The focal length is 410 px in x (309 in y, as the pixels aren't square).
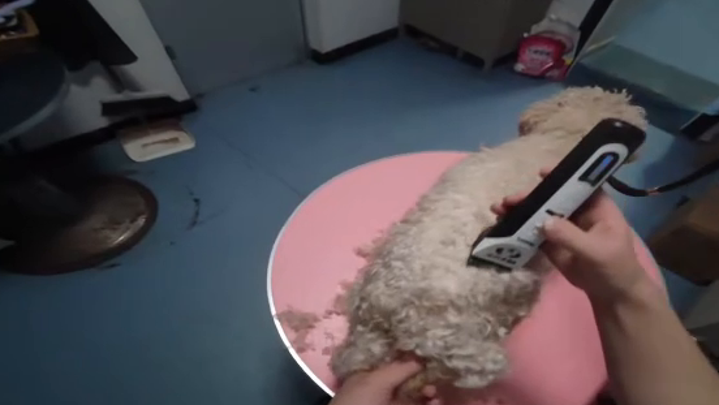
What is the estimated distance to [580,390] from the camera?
59.3 centimetres

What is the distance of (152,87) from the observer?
1.915 meters

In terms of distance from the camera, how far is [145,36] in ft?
5.789

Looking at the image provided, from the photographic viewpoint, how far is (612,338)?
309 millimetres

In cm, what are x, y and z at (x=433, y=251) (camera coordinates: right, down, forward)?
(6.5, 5.6, 34.3)

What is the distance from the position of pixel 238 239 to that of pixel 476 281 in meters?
1.617

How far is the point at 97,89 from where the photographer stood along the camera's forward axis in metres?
1.767

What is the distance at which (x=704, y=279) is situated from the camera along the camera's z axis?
143.8 centimetres

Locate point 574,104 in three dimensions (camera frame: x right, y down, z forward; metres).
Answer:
(0.320, -0.193, 0.572)

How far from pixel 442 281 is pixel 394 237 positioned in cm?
8.3

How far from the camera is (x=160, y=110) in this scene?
2120mm

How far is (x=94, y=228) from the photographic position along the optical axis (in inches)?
68.53

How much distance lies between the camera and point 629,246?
0.931 ft

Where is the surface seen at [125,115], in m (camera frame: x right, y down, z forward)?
(-1.064, -0.533, 2.026)

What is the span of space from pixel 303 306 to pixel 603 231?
0.517m
